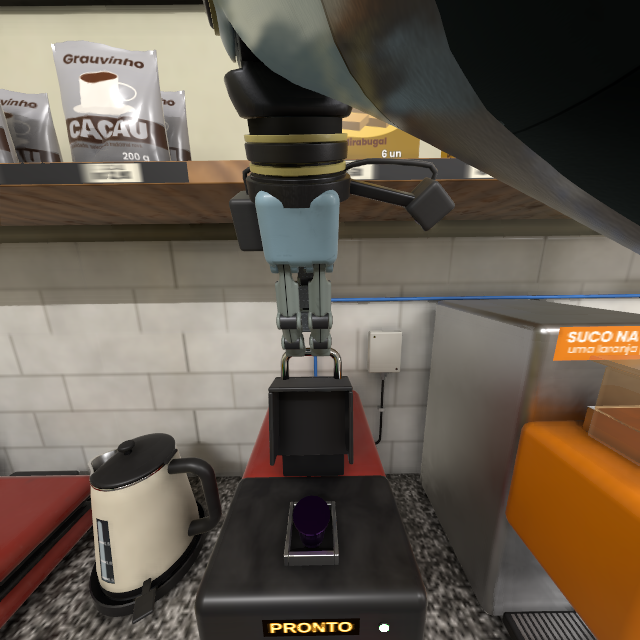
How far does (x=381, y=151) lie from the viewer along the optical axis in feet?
0.886

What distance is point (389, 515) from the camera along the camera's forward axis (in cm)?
24.9

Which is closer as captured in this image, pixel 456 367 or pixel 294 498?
pixel 294 498

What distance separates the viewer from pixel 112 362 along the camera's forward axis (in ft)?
1.763

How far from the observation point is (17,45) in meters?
0.416

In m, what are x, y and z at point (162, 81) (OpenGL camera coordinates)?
(-0.298, 0.451, -0.429)

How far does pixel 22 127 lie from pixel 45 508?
629 mm

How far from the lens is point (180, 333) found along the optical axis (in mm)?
524

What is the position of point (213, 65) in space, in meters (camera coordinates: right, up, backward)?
(-0.199, 0.476, -0.424)

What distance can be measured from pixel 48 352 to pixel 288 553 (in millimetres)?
701

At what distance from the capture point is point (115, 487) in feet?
1.144

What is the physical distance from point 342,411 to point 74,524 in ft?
2.031

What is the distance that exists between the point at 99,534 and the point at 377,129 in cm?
70.1

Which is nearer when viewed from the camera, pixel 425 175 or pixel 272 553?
pixel 272 553

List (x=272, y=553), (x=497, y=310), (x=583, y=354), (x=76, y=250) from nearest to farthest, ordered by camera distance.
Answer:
(x=272, y=553) → (x=583, y=354) → (x=497, y=310) → (x=76, y=250)

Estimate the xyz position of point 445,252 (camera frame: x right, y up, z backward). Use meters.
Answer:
(0.271, 0.146, -0.490)

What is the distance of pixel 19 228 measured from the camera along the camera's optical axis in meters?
0.482

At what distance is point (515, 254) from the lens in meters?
0.492

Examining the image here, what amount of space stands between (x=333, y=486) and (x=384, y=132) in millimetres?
431

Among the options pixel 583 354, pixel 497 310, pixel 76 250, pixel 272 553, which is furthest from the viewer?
pixel 76 250

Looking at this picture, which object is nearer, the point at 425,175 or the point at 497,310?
the point at 425,175

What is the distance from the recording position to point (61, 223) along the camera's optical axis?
0.463 metres

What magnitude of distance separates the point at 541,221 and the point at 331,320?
1.944 ft
